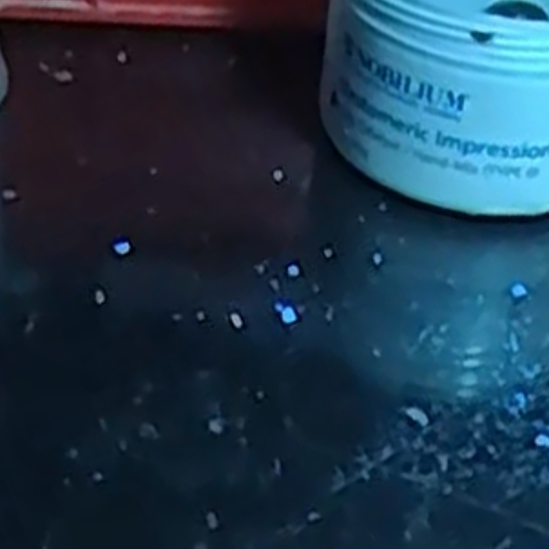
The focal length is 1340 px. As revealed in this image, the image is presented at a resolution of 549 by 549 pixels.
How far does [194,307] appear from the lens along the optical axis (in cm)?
32.4

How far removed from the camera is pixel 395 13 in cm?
32.9

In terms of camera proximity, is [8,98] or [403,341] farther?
[8,98]

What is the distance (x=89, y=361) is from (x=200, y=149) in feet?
0.305

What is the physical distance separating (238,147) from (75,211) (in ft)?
0.171

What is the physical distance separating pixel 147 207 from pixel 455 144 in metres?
0.082

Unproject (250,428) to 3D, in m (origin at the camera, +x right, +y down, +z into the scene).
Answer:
(-0.005, 0.034, 0.296)

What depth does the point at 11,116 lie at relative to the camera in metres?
0.380

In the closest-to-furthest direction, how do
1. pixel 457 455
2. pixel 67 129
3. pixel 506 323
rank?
pixel 457 455 < pixel 506 323 < pixel 67 129

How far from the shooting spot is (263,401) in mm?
302

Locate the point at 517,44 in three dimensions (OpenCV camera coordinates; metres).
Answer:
(0.060, -0.057, 0.326)

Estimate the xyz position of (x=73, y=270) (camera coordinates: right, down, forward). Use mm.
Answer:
(-49, -1, 333)

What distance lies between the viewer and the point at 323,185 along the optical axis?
0.364 metres

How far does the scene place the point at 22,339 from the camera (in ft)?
1.029

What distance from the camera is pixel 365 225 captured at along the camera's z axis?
1.152 feet

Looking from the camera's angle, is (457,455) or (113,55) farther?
(113,55)

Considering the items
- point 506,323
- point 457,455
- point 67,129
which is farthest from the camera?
point 67,129

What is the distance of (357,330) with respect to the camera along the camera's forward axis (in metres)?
0.319

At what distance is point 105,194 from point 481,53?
10.6 centimetres

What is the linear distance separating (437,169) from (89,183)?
0.305ft

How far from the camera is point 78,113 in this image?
1.270 feet

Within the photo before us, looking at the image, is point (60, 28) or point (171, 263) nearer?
point (171, 263)

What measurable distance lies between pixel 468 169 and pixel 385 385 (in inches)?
2.72
